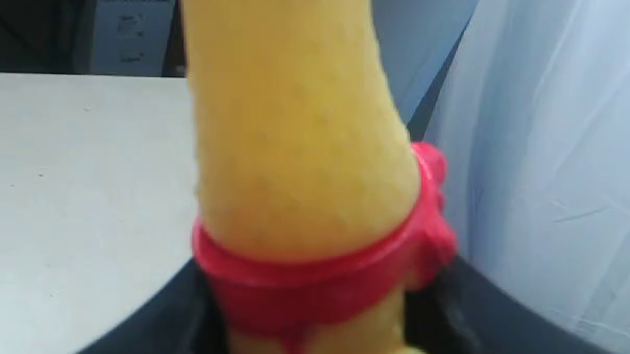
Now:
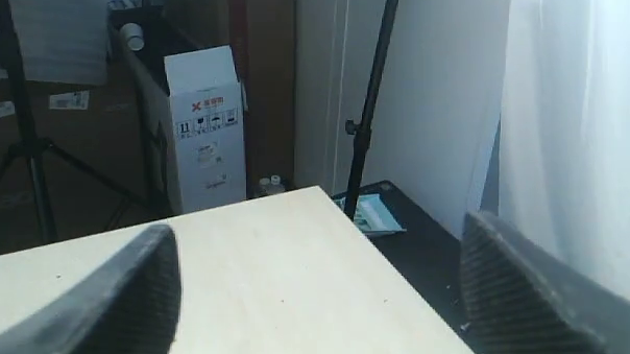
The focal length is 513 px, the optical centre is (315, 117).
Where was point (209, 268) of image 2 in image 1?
[153, 134]
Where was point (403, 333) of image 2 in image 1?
hidden
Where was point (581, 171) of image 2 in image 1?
[521, 121]
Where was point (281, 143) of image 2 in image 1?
hidden
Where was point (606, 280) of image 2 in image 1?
[513, 218]
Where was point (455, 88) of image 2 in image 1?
[409, 22]
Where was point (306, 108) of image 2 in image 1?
hidden
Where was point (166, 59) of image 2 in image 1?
out of view
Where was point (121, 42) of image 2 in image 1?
out of view
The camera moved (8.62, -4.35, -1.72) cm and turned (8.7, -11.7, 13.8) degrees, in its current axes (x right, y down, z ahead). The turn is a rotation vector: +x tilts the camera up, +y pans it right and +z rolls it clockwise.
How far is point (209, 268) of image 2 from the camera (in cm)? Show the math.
Same point in image 1: (153, 134)
Lens distortion: small
Corrected for the turn = (153, 134) rotated by (-8.7, 11.7, -13.8) degrees = (277, 236)
Parallax in x = 277 - 209 = 68 px
Pixels from centre = 277 - 315 = -38 px
Depth = (focal length * move right - pixels from centre * move ahead) / parallax = (513 * 8.62 - (-38) * (-1.72)) / 68 = (4422.06 - 65.36) / 68 = 4356.7 / 68 = 64.1 cm
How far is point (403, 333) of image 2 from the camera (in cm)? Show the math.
Same point in image 1: hidden, so can't triangulate
Depth by eye ≈ 55.6 cm
